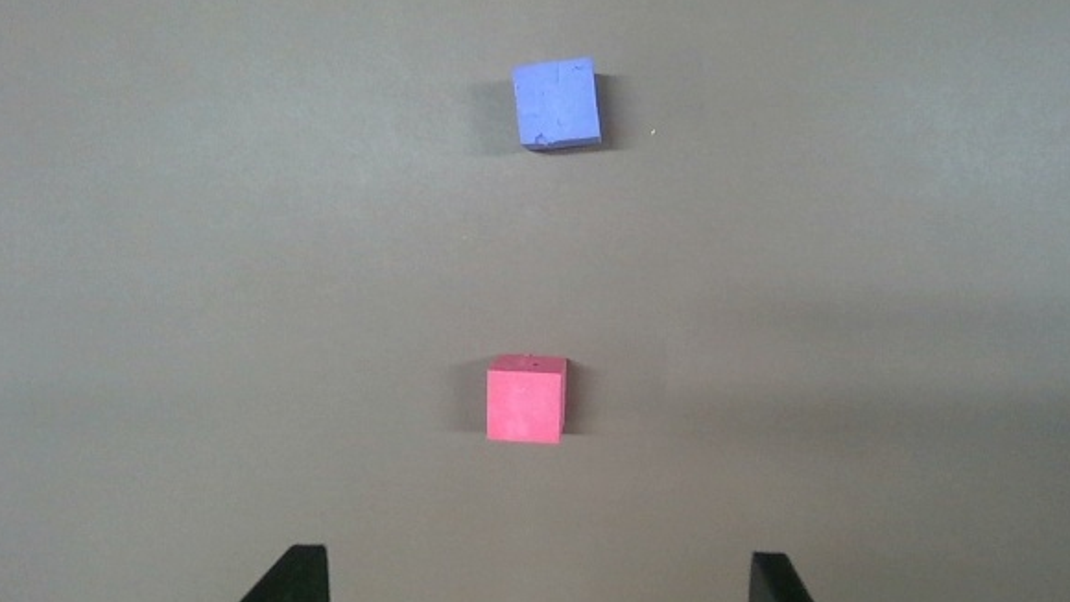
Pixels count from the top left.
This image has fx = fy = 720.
Determine whether the block at (528, 383) is narrower than 3cm.
no
If I'm looking through this camera, how far away is the block at (528, 383), in cm? Just the number.
57
